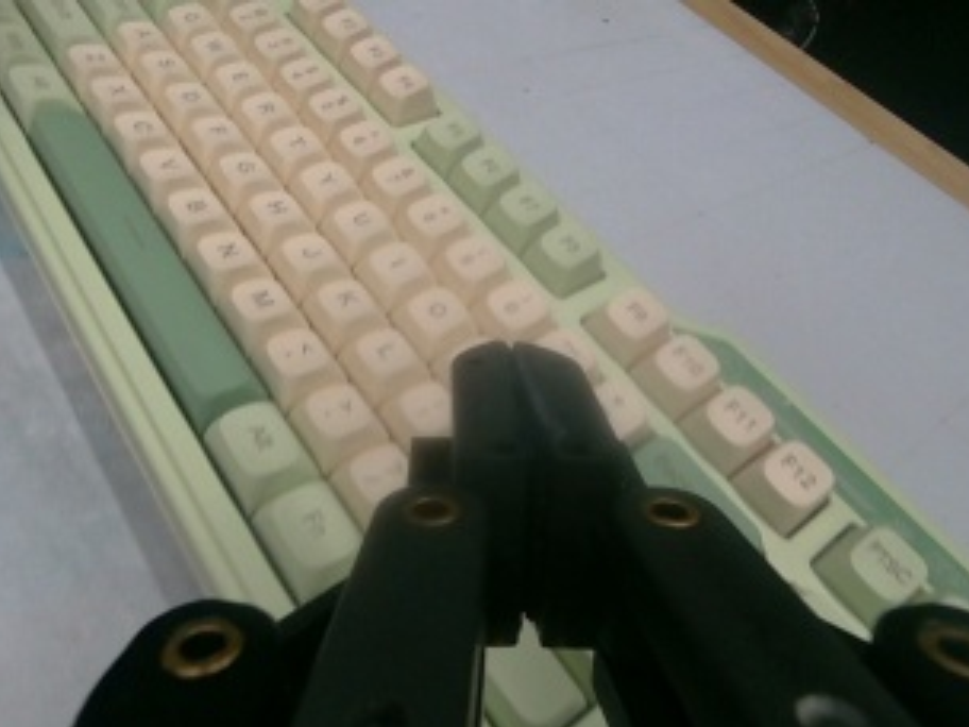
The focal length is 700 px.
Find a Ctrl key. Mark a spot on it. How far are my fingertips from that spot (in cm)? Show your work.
Where the fingertips would meet: at (509, 423), depth ≈ 11.2 cm
Ctrl key: at (871, 565), depth ≈ 15.3 cm
Forward = object depth - fingertip depth = 15.3 - 11.2 = 4.1 cm
Right of the fingertips ≈ 8.4 cm
Down from the fingertips ≈ 3.4 cm
Total distance = √(forward² + right² + down²) = √(4.1² + 8.4² + 3.4²) = 9.9 cm
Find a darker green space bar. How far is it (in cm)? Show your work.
Location: (215, 384)
Edge pixels: (110, 279), (167, 243)
Size in the image = √((167 - 110)² + (279 - 243)²) = 67 px
Physical size ≈ 1.6 cm
Distance from the camera = focal length · physical size / size in the image = 700 · 1.6 / 67 = 16.7 cm
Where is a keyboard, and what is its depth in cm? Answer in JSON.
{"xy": [294, 234], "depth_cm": 19.1}
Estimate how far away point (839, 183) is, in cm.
33.1
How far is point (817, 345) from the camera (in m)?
0.256
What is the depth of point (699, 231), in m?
0.283
